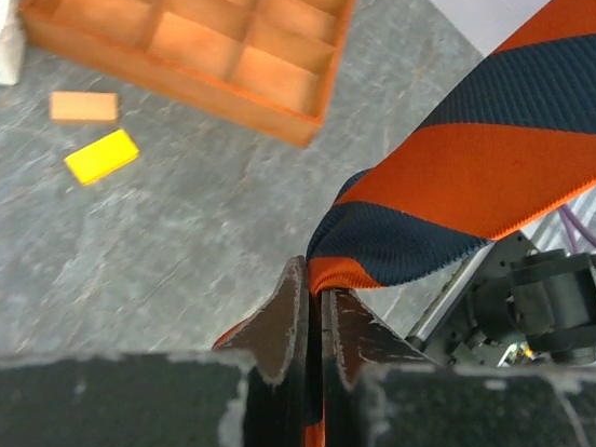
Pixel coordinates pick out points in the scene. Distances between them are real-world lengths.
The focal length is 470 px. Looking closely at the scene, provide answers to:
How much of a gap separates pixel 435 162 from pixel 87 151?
0.350 metres

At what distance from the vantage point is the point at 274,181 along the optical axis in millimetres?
441

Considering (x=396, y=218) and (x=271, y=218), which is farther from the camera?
(x=271, y=218)

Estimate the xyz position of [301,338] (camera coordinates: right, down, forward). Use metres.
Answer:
(0.001, 0.021, 0.087)

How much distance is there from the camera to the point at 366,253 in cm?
11.9

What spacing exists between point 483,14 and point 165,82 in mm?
411

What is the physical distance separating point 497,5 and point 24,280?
0.582 metres

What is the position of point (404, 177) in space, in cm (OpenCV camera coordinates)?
(2.7, -1.1, 11.5)

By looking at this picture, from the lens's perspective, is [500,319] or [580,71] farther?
[500,319]

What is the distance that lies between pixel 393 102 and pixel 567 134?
440 mm

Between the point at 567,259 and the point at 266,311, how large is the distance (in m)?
0.311

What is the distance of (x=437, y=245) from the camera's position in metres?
0.105

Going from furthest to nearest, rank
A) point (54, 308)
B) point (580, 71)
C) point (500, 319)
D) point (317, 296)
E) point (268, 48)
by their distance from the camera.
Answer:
1. point (268, 48)
2. point (500, 319)
3. point (54, 308)
4. point (317, 296)
5. point (580, 71)

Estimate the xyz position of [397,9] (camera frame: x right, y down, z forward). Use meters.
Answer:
(0.121, -0.258, 0.548)

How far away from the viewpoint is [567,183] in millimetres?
87

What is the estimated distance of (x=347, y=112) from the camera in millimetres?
486

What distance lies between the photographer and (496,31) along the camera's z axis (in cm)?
57.2

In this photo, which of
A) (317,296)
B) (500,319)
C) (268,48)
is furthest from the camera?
(268,48)

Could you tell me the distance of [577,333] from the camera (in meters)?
0.327

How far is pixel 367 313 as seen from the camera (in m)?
0.099

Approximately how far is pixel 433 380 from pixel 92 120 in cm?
42.3

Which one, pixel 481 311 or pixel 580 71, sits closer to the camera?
pixel 580 71

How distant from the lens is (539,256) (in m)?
0.357
